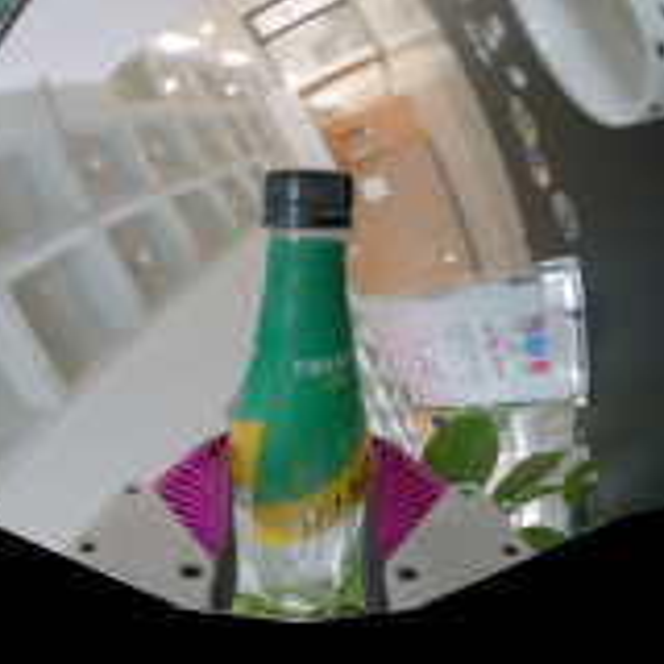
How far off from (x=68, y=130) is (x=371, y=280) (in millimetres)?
6867

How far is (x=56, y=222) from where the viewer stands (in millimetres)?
2331

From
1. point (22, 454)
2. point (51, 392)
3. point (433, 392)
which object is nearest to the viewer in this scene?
point (433, 392)

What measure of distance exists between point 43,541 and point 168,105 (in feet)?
16.15

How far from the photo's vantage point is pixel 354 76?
6.37 m

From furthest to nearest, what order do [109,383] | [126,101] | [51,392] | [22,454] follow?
[126,101]
[109,383]
[51,392]
[22,454]

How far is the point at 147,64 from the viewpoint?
3377 millimetres

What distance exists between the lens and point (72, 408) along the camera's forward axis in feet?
6.42

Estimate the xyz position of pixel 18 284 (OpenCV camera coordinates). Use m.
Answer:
(-2.357, -0.289, 1.956)

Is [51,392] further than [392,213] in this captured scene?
No

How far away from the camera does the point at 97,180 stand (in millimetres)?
2780

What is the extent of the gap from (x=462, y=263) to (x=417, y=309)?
7.77 metres

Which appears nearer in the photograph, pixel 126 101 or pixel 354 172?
pixel 126 101

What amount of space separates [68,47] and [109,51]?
24.57 inches

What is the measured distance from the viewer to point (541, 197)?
421 mm

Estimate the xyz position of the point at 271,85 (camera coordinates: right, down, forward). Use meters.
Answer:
(-1.267, -5.565, 6.771)

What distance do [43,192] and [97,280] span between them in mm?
968

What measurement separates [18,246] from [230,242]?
9.760 feet

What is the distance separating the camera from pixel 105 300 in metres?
2.72

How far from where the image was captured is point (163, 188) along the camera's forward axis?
11.412 ft

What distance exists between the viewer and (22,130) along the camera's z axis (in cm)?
175.1

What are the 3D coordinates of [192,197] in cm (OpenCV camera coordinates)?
(-175.1, -169.3, 413.8)
